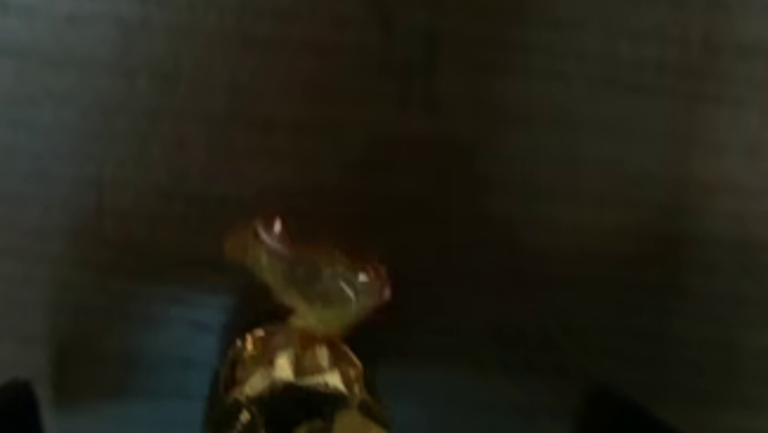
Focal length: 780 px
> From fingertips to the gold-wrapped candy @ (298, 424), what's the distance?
0.5 inches
